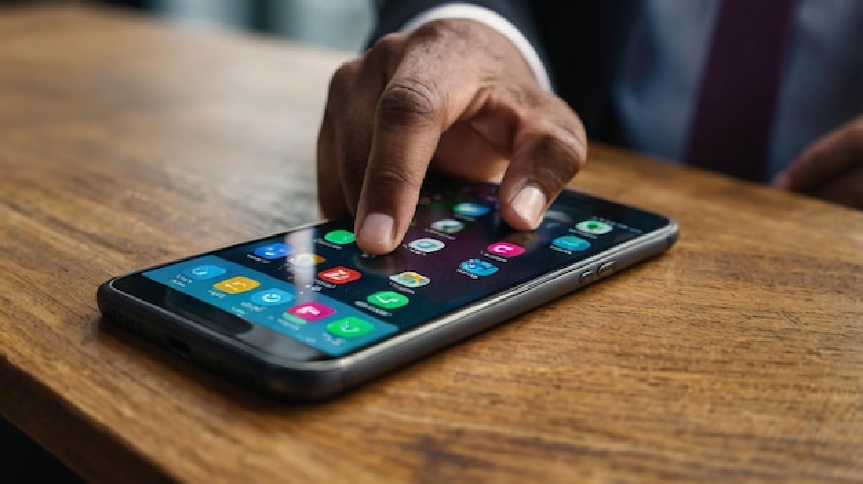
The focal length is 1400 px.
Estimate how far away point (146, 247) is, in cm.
39.5
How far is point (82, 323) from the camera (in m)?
0.340
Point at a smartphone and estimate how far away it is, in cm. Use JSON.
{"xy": [374, 299], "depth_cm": 33.6}
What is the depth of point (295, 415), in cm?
30.3
